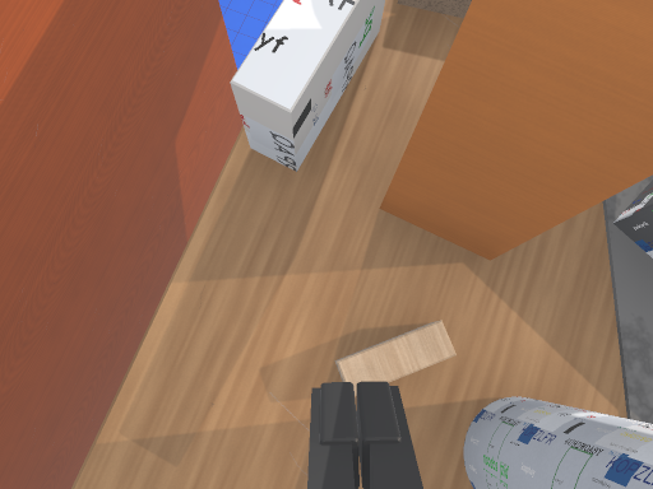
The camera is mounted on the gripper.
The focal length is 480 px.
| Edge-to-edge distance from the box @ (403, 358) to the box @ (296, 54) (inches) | 3.8 inches |
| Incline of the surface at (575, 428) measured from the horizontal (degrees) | 90° |
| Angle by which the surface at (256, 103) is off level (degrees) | 90° |
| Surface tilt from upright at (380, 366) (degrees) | 90° |
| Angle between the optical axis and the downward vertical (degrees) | 13° |
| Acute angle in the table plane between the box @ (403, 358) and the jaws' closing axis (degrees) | 20° |
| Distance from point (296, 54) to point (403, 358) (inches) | 5.4 inches |
